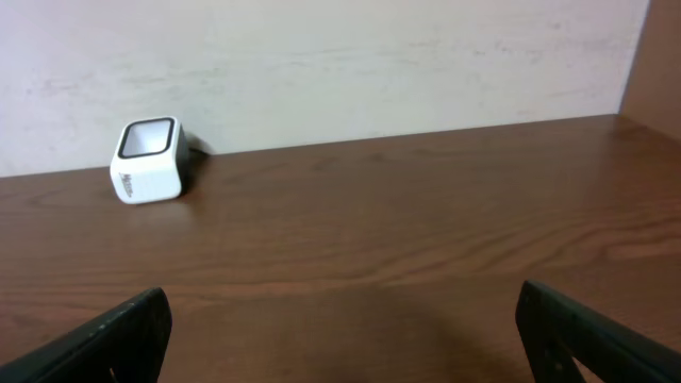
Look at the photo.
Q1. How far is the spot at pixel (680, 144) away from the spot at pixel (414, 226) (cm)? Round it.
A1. approx. 44 centimeters

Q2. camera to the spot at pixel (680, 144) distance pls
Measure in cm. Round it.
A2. approx. 50 centimeters

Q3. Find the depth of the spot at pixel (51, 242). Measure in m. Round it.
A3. approx. 0.42 meters

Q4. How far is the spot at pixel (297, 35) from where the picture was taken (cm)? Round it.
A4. approx. 52 centimeters

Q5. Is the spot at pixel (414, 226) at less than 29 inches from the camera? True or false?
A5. true

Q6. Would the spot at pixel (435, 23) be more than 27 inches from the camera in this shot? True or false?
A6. false

